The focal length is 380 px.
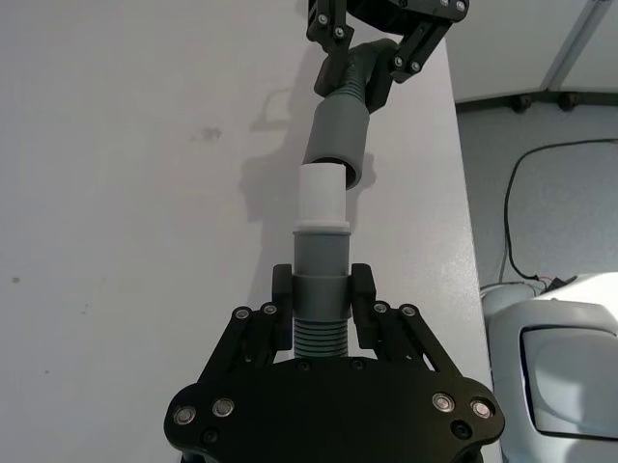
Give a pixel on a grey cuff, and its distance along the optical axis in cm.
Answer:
(321,253), 16.9 cm

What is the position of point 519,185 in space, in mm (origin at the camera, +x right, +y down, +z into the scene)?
(566, -127, 1011)

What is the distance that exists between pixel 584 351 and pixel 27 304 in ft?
2.21

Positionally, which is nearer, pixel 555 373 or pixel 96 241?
pixel 96 241

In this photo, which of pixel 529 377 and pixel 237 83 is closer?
pixel 237 83

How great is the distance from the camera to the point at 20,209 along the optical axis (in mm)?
301

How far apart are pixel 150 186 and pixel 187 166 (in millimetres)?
36

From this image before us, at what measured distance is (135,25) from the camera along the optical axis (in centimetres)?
44.1

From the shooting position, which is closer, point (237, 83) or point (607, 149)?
point (237, 83)

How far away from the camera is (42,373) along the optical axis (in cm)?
23.6

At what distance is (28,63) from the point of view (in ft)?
1.33

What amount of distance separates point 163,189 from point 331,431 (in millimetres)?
261

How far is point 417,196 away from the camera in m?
0.27

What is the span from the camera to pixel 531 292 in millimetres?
761

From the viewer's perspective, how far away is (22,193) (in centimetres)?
31.0

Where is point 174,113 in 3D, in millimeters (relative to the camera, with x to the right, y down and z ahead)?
(-128, -114, 361)

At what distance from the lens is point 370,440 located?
0.10 m

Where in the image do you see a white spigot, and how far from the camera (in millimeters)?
(323,196), 172 millimeters

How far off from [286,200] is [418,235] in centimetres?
10.7

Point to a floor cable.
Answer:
(507,228)
